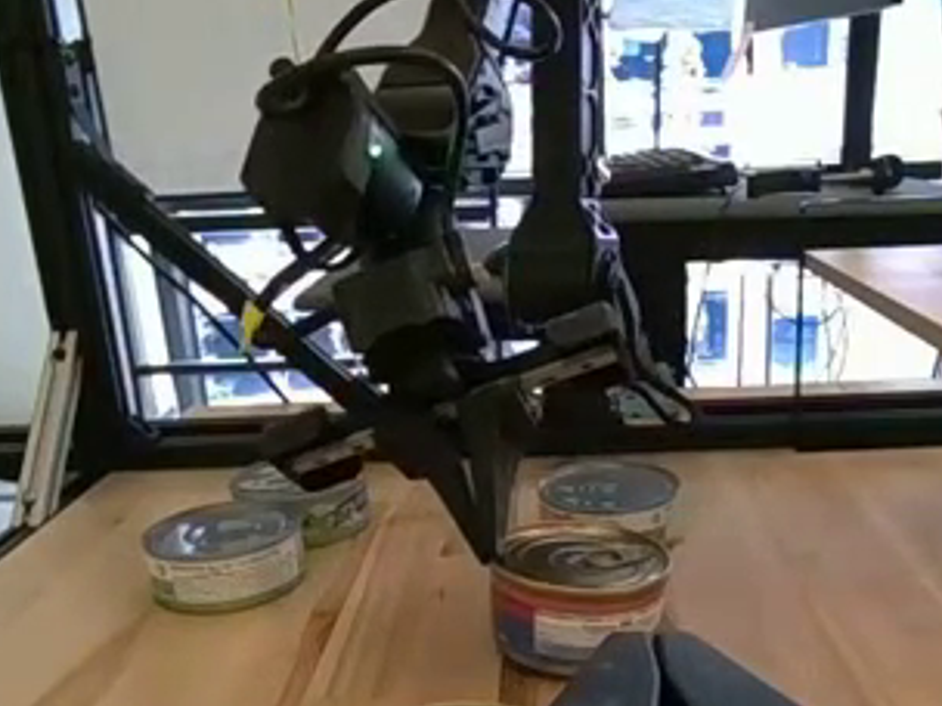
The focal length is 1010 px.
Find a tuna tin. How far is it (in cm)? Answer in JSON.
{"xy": [581, 574], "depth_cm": 44.9}
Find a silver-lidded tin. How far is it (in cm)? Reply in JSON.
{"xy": [221, 549], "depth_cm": 53.5}
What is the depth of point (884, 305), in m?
0.53
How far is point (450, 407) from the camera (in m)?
0.48
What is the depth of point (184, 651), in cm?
49.6
